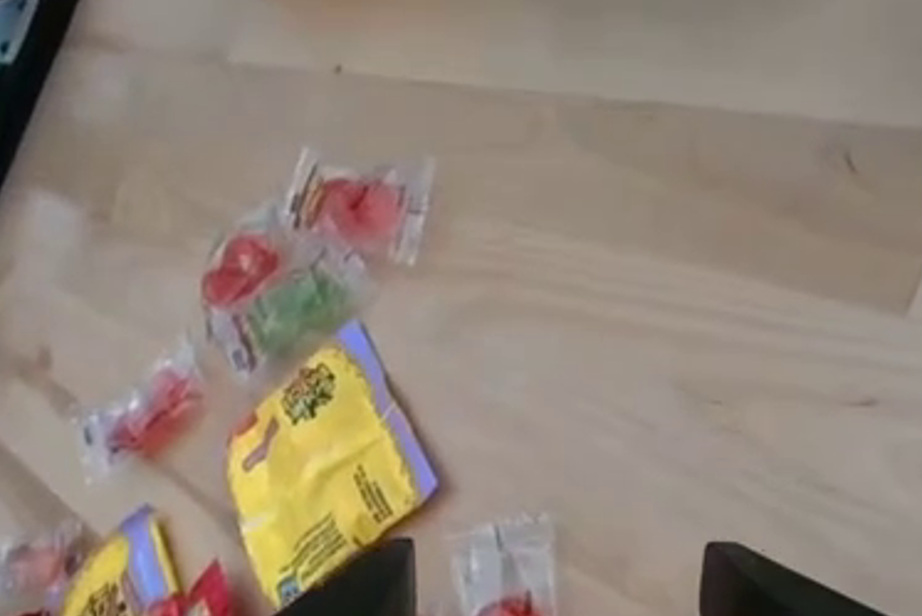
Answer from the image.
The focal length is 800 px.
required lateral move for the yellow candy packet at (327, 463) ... left
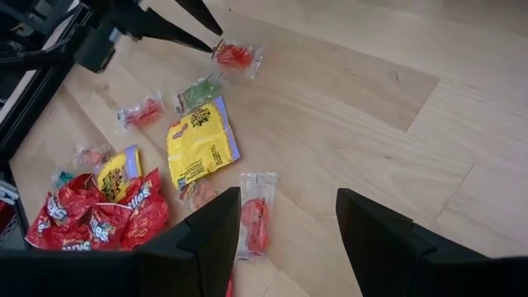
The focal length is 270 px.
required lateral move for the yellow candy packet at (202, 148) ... left
